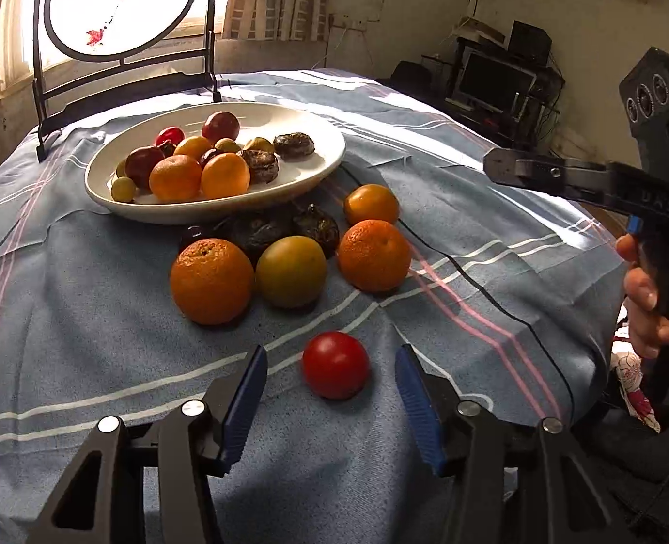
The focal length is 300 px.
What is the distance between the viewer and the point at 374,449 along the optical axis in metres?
0.095

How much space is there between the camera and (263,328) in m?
0.154

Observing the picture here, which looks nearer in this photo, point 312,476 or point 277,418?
point 312,476

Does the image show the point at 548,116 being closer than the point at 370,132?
No

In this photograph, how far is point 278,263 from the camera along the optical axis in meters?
0.148

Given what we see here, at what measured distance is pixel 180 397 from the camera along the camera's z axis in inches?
4.66

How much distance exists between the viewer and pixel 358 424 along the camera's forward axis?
109mm

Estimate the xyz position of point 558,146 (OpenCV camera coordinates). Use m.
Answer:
(1.048, -0.592, 1.006)

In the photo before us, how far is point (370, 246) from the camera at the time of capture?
0.544 ft

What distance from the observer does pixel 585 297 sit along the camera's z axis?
7.69 inches

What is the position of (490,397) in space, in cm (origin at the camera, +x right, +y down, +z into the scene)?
(7.9, 6.3, 12.6)

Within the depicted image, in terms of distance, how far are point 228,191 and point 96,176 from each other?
0.145m

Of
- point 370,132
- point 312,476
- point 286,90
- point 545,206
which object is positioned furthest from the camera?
point 286,90

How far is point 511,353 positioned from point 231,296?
0.512ft

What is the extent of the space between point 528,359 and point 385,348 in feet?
0.294

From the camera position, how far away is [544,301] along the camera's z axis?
177 mm

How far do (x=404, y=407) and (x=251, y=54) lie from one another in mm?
1330

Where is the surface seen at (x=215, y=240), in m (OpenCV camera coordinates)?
(-0.062, -0.017, 0.147)

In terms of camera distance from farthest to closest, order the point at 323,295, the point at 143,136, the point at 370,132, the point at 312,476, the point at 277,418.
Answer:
the point at 370,132 → the point at 143,136 → the point at 323,295 → the point at 277,418 → the point at 312,476

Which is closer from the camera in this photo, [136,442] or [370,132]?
[136,442]

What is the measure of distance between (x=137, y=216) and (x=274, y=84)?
60.0 centimetres

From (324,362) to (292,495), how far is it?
57 millimetres

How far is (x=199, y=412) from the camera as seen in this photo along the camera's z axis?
0.068 meters
